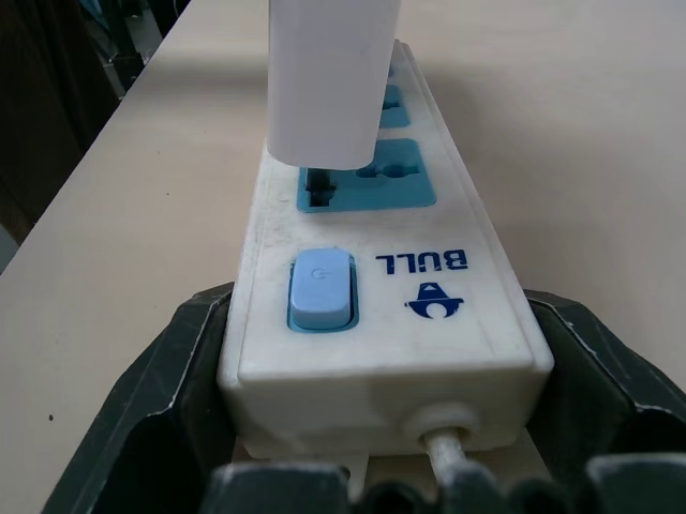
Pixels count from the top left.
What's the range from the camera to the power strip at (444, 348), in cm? It's roughly 6.7 cm from the lens.
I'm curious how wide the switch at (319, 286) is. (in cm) 1.0 cm or so.
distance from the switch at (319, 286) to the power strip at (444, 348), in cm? Estimated: 2.3 cm.
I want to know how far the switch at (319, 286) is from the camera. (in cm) It's about 7.3 cm away.
